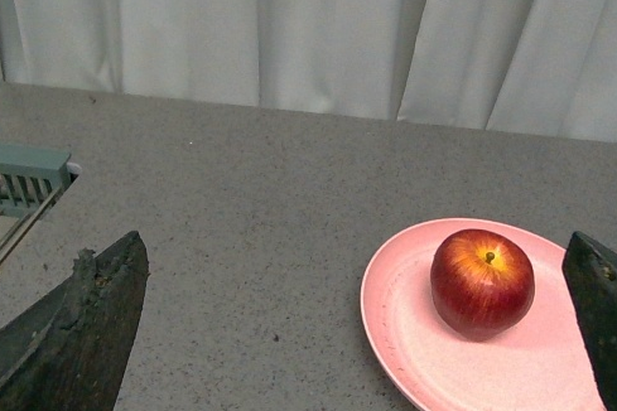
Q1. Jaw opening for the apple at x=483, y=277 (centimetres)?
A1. ~8.2 centimetres

